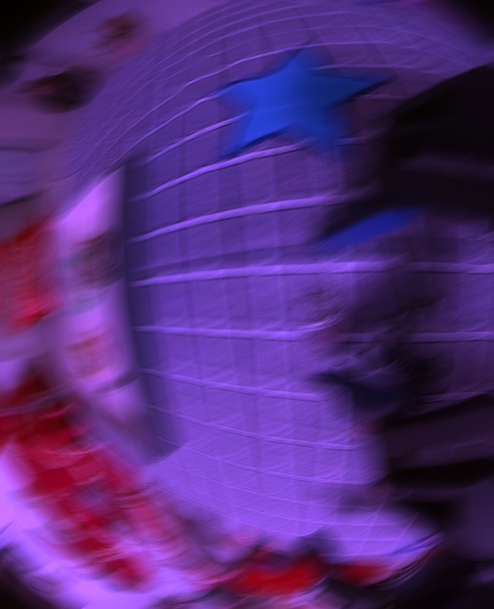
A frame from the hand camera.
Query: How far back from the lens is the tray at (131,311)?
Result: 17.4 cm
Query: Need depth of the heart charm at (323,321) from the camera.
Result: 12.8 cm
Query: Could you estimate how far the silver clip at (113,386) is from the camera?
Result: 23.3 cm
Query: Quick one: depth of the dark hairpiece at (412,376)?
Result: 10.2 cm
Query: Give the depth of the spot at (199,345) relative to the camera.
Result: 17.1 cm
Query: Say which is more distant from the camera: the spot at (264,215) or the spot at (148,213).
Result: the spot at (148,213)
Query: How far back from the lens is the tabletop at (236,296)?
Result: 15.1 cm
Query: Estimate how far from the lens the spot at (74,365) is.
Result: 27.4 cm
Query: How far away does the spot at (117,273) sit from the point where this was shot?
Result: 16.0 cm
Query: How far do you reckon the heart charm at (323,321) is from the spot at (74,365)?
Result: 36.5 cm
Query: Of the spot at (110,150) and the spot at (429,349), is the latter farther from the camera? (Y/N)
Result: N
